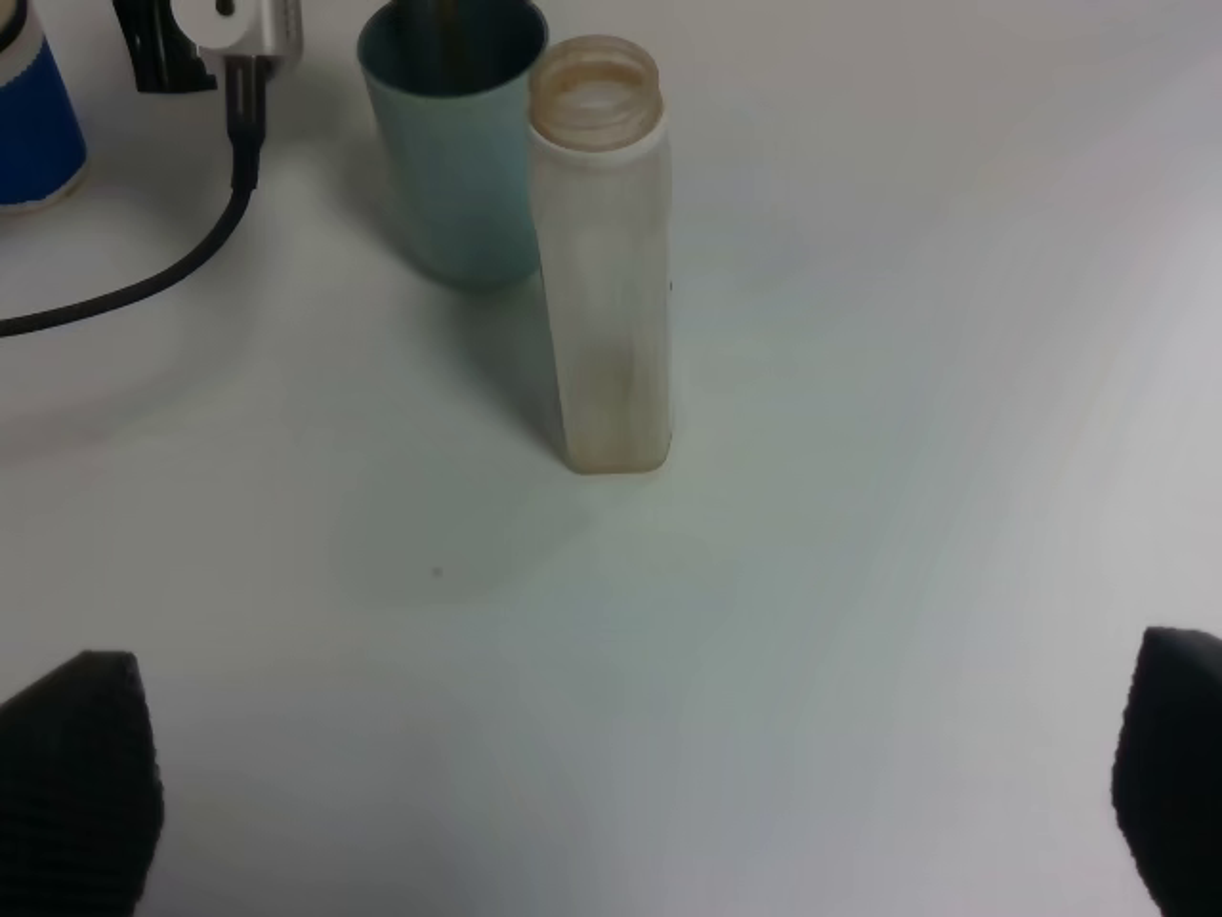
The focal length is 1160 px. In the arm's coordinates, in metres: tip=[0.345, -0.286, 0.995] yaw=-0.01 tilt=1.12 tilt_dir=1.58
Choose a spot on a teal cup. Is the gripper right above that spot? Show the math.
Teal cup: at (453, 132)
Going straight down, the gripper lands: below the image
Gap right in the image ~ -0.053 m
Gap up in the image ~ 0.298 m
Image right, in the arm's axes = (cos(yaw), sin(yaw)) = (cos(-0.01), sin(-0.01)) = (1.000, -0.010)
Image up, in the arm's axes = (-sin(yaw), cos(yaw)) = (0.010, 1.000)
Move = gap right * image right + gap up * image up = -0.053 * (1.000, -0.010) + 0.298 * (0.010, 1.000) = (-0.050, 0.299) m
Target = tip + move = (0.345, -0.286) + (-0.050, 0.299) = (0.295, 0.013) m
Distance to move = sqrt((-0.050)**2 + 0.299**2) = 0.303 m
Lined up (within 0.02 m)? 0.303 >= 0.02, so no
